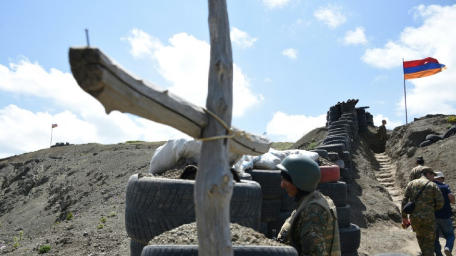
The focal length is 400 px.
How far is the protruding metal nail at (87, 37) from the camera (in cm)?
190.2
